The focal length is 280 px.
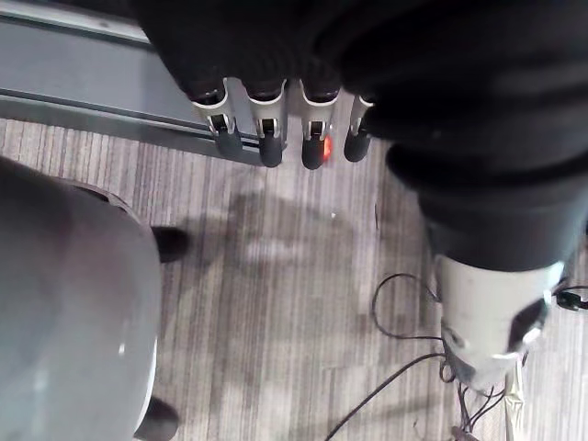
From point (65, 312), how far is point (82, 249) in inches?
1.65

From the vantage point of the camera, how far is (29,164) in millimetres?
471

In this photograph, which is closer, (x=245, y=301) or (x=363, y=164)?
(x=245, y=301)

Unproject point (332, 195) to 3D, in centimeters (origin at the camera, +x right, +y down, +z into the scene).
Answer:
(7.0, -7.8, 65.5)

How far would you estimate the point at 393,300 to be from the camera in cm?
69.1

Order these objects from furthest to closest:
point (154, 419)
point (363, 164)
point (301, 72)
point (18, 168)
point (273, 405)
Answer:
point (363, 164)
point (273, 405)
point (154, 419)
point (18, 168)
point (301, 72)

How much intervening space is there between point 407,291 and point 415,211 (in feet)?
0.672

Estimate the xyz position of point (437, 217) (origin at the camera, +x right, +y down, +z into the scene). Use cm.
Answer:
(3.7, -0.3, 7.8)

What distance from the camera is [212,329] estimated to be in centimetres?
56.2

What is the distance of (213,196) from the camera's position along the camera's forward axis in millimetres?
570

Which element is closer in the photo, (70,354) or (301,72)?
(301,72)

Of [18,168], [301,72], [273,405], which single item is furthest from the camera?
[273,405]

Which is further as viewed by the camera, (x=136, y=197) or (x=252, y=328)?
(x=252, y=328)

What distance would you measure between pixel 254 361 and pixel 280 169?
0.412 m

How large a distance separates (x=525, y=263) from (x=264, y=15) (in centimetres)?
8.9

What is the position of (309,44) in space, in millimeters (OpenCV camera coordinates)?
(2, -42, 65)

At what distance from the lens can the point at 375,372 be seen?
666mm

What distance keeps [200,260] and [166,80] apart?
1.044 ft

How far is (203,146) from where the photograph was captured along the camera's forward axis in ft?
1.676

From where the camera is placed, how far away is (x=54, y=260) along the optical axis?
0.169 m

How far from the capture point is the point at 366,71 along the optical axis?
6.1 centimetres

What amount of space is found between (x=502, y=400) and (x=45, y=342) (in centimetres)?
103.7

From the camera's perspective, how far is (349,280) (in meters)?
0.657
